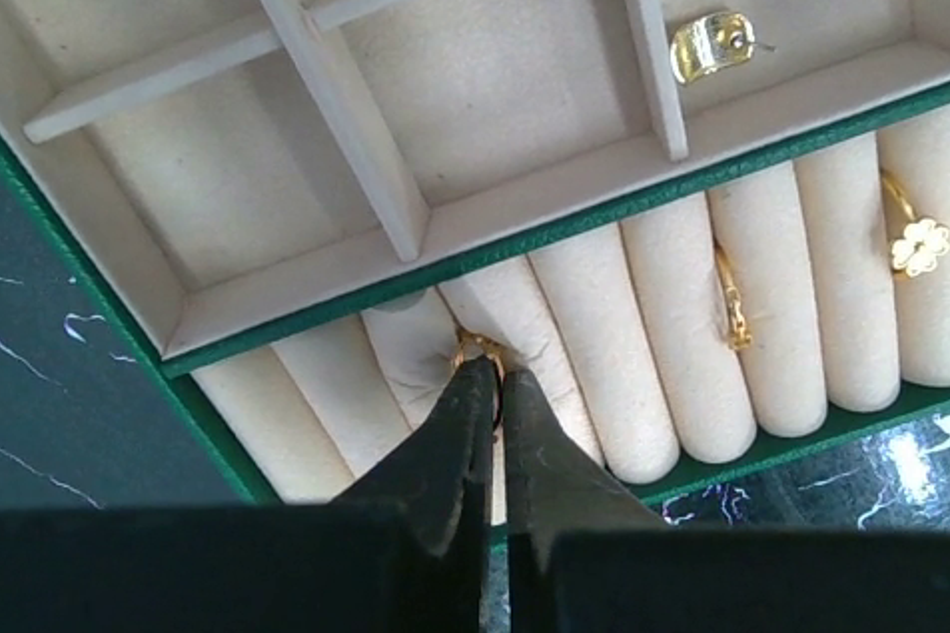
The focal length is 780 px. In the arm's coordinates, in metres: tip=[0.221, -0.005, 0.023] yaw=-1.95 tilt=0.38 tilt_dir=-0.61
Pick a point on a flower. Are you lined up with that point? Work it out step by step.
Flower: pixel (925, 238)
Where the gripper would land: (498, 333)
Offset right in the picture ~ 0.071 m
Offset up in the picture ~ 0.033 m
Picture right, in the arm's axes = (cos(yaw), sin(yaw)) = (cos(-1.95), sin(-1.95)) = (-0.370, -0.929)
Picture up, in the arm's axes = (-sin(yaw), cos(yaw)) = (0.929, -0.370)
Move = offset right * picture right + offset up * picture up = 0.071 * (-0.370, -0.929) + 0.033 * (0.929, -0.370) = (0.004, -0.078) m
Target = tip + move = (0.221, -0.005) + (0.004, -0.078) = (0.225, -0.083) m
Length of the move = sqrt(0.004**2 + (-0.078)**2) = 0.078 m
Lined up (within 0.02 m)? 0.078 >= 0.02, so no
